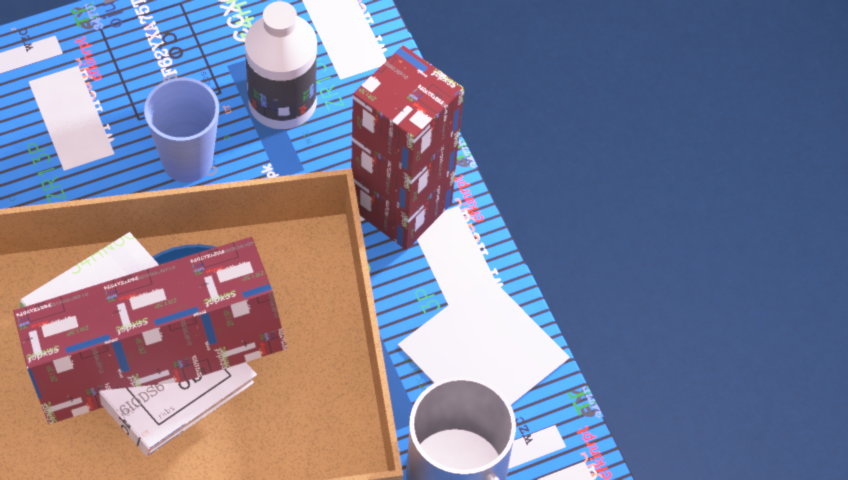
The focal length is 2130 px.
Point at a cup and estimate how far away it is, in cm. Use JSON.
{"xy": [183, 119], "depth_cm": 197.4}
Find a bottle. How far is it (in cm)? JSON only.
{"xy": [281, 68], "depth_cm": 192.8}
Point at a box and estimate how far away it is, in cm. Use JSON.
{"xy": [405, 145], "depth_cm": 180.5}
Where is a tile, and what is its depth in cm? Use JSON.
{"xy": [485, 343], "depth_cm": 191.0}
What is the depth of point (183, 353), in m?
1.800
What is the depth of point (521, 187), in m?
3.075
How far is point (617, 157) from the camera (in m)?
3.107
